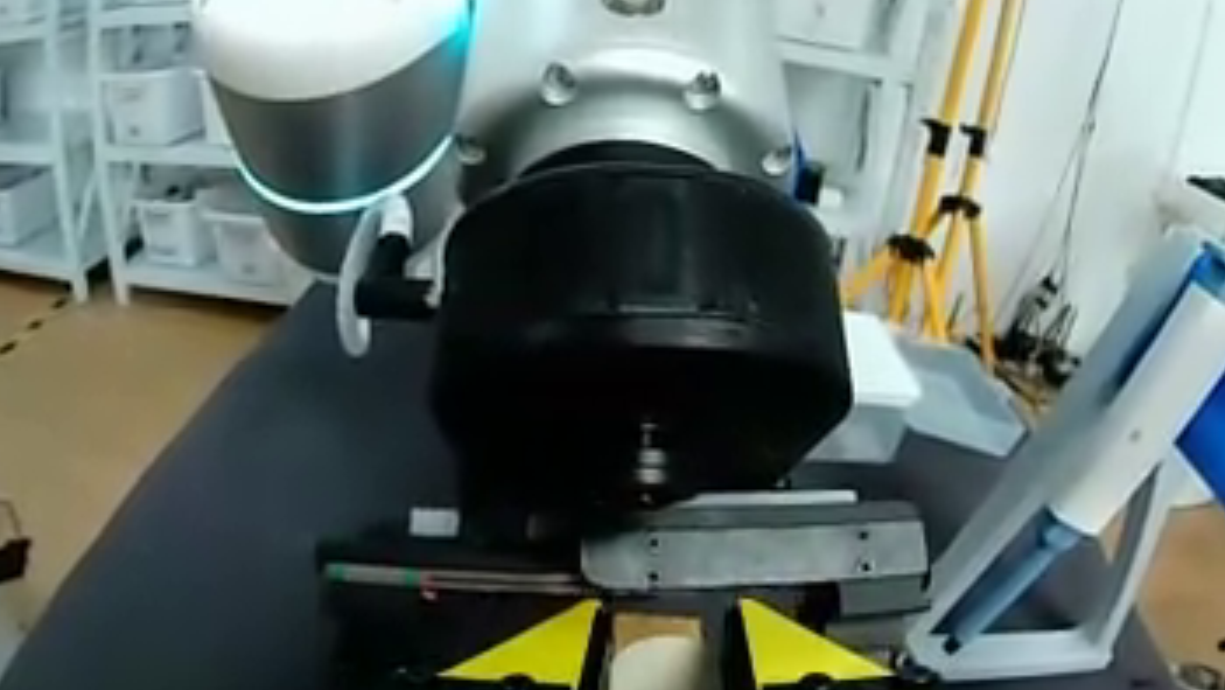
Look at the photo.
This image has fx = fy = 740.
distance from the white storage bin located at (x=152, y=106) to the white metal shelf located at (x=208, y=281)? 57.2 centimeters
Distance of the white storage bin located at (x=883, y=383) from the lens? 53.1 centimeters
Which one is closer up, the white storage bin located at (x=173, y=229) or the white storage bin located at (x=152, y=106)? The white storage bin located at (x=152, y=106)
